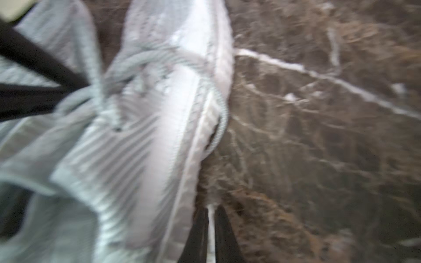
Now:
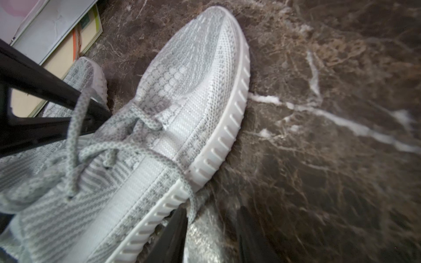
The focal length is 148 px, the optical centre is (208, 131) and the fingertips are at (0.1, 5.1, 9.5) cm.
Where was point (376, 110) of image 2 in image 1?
[381, 82]
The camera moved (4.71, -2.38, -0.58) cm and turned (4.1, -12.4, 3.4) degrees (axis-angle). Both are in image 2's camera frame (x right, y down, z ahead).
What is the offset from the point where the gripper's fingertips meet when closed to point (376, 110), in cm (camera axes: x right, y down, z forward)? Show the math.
Match in image 1: (381, 82)
Lens distortion: small
With the camera's turn undone = (381, 82) rotated by (-4.1, 12.4, -3.4) degrees = (472, 63)
Parallax in x = 472 - 376 = 96 px
Pixels from centre = 472 - 208 = 264 px
Depth = (focal length * move right - pixels from centre * move ahead) / parallax = (148 * 4.71 - 264 * (-0.58)) / 96 = (697.08 - (-153.12)) / 96 = 850.2 / 96 = 8.9 cm
Right of the camera = (x - centre x) * depth / focal length = (376 - 208) * 8.9 / 148 = 10.1 cm
Down from the camera = (y - centre y) * depth / focal length = (110 - 131) * 8.9 / 148 = -1.3 cm
Offset = (right, down, depth) - fingertips = (10.1, -1.3, 8.9) - (0.1, 5.1, 9.5) = (10.0, -6.4, -0.6) cm
Would the fingertips close on that exact spot? no
